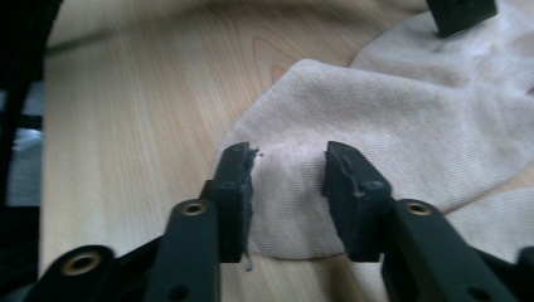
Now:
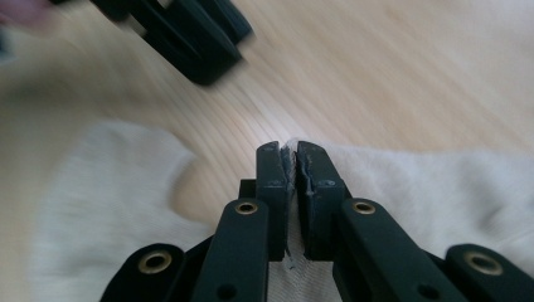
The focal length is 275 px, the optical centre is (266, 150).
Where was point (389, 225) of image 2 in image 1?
on the gripper
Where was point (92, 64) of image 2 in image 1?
out of view
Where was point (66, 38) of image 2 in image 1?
out of view
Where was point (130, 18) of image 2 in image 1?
moved
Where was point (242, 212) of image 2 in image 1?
on the gripper
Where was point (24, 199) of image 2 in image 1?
[196, 95]
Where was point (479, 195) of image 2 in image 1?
out of view
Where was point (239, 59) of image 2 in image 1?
moved
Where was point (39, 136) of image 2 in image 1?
[199, 43]
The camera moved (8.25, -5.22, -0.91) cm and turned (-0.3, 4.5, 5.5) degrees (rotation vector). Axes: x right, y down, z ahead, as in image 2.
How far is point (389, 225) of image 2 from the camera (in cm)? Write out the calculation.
Same point in image 1: it moves with the camera, so can't triangulate
Depth ≈ 6.0 cm
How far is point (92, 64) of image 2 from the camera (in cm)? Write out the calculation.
Same point in image 1: out of view, so can't triangulate
Depth ≈ 20.1 cm
